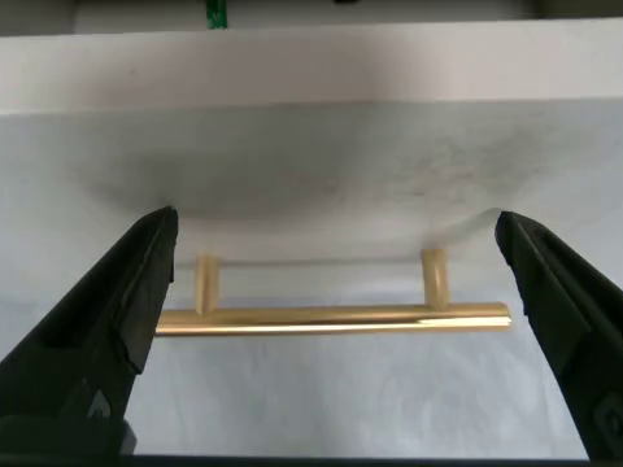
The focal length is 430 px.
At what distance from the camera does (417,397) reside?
61.8cm

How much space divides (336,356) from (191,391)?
0.22 m

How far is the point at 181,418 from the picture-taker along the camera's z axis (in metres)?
0.62

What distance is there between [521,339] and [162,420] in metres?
0.54

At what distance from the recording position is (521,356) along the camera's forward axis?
61.8 cm

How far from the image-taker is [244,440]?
24.15 inches

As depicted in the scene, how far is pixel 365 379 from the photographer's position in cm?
62.3

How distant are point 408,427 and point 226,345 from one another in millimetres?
293

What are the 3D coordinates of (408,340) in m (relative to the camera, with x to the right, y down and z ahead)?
(0.143, 0.159, 0.631)

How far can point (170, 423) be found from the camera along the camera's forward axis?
24.52 inches

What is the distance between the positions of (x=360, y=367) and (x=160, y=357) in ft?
1.00

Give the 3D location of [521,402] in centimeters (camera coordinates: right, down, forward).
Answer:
(30.1, 24.4, 61.0)

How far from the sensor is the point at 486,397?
614 millimetres

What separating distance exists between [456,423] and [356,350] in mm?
175

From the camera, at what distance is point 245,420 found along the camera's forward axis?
2.033 feet

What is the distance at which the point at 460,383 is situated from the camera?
61.7 cm

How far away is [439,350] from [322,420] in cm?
19.9

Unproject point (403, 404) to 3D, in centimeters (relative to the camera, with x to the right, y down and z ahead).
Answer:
(13.3, 24.9, 61.7)
